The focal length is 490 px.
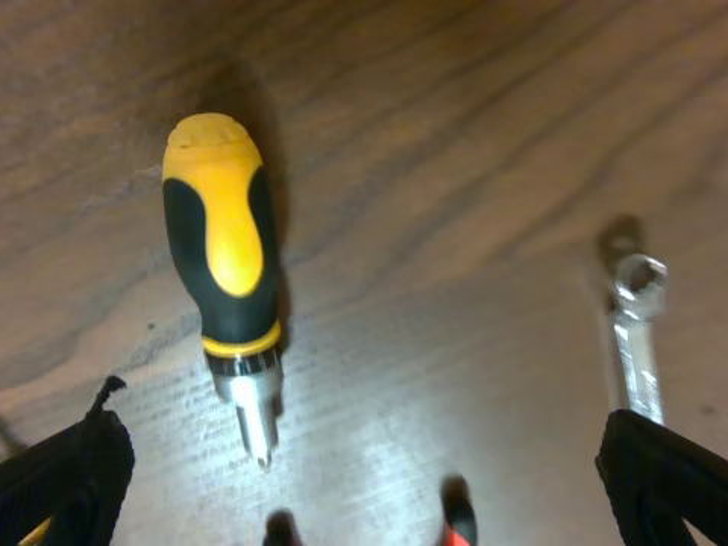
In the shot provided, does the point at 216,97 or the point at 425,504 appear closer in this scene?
the point at 216,97

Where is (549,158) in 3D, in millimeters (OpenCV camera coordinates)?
(60, -37, 158)

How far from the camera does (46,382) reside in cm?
16.9

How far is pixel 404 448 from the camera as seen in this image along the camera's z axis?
7.34 inches

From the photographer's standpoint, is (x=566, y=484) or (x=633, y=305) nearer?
(x=633, y=305)

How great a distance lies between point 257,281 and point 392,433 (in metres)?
0.085

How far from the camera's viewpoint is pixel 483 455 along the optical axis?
0.190 meters

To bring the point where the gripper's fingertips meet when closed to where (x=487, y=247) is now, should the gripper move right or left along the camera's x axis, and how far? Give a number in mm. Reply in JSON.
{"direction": "right", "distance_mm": 42}

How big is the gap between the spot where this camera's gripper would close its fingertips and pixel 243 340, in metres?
0.061

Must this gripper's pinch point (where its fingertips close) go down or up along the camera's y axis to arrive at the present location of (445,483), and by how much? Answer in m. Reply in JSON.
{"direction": "down", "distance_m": 0.048}

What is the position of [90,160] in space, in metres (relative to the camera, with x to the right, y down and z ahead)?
(-0.083, -0.034, 0.149)

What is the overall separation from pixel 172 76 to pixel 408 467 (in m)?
0.159

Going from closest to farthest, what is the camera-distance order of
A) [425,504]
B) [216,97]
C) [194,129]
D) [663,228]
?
[194,129], [216,97], [663,228], [425,504]

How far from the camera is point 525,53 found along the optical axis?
0.148 m

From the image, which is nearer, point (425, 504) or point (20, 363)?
point (20, 363)

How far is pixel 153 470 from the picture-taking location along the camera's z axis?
0.182 meters

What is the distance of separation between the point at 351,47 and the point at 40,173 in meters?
0.102

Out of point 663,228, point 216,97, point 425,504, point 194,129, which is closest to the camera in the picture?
point 194,129

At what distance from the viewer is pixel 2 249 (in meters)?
0.154

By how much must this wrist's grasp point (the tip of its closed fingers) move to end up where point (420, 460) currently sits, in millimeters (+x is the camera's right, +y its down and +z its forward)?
(23, 37, 94)

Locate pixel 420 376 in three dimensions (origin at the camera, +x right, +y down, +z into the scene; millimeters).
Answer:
(21, 37, 178)

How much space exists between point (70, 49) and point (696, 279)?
0.216 m

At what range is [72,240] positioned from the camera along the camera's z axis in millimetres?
155

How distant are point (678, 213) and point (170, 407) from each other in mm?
189

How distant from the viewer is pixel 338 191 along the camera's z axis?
157 millimetres

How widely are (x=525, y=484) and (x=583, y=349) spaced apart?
61 millimetres

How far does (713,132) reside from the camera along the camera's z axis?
0.522 ft
